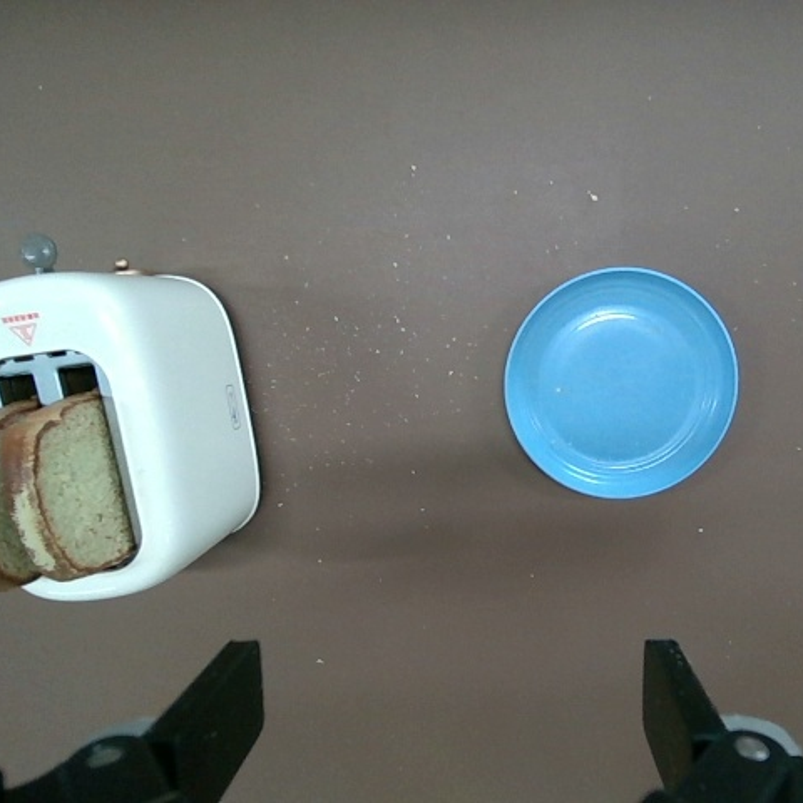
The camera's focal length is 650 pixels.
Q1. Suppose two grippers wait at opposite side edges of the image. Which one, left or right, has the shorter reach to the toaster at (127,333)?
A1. left

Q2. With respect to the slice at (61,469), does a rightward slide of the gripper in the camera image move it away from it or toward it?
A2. away from it

